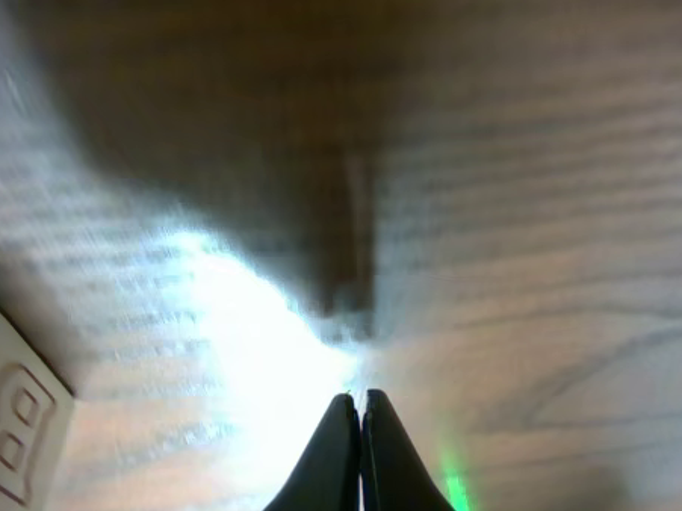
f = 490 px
### Who's closer to the camera, the spot at (593, 310) or the spot at (458, 480)?
The spot at (593, 310)

### Could you estimate how far the spot at (334, 443) is from the camera? No need to be exact.
Around 7 centimetres

### Estimate how far the spot at (334, 443) lies from the spot at (676, 262) in the physical scene. No need to be exact.
Around 8 centimetres

### what is distance of the spot at (439, 130) to the camera
No need to be exact.
Around 7 centimetres

